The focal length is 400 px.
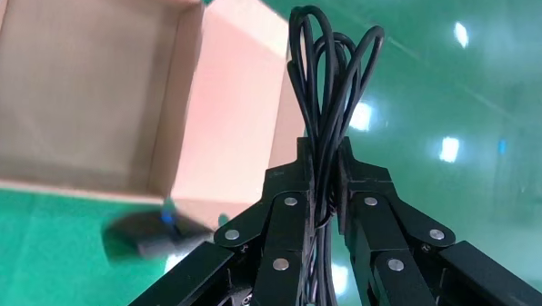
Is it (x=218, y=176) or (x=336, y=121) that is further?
(x=218, y=176)

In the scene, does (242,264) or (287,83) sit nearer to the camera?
(242,264)

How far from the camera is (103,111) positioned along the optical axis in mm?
442

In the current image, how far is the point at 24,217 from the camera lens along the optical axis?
40.3 centimetres

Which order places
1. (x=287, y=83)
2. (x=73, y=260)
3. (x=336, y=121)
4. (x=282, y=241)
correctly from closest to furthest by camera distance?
(x=282, y=241), (x=336, y=121), (x=73, y=260), (x=287, y=83)

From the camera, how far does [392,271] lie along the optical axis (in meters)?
0.087

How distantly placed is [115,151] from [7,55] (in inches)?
5.25

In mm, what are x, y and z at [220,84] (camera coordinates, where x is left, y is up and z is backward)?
(60, 83, -485)

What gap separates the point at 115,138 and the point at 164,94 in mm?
75

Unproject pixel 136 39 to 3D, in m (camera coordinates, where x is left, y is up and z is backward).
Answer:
(0.151, 0.129, -0.461)

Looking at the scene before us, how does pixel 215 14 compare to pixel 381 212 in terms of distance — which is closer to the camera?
pixel 381 212

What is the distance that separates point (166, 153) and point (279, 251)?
38.8 cm

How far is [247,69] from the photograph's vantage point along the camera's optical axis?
518 millimetres

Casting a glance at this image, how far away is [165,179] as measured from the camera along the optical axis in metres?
0.459

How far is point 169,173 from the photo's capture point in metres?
0.458

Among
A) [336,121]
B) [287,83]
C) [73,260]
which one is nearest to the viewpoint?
[336,121]

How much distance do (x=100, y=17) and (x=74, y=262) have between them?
0.857 ft

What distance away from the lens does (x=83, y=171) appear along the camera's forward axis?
43.2cm

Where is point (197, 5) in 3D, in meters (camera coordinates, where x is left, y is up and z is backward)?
(0.083, 0.170, -0.460)

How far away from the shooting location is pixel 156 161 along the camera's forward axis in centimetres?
46.9

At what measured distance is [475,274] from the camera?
0.086 m

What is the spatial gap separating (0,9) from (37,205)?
7.36 inches

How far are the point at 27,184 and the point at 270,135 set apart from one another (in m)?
0.291
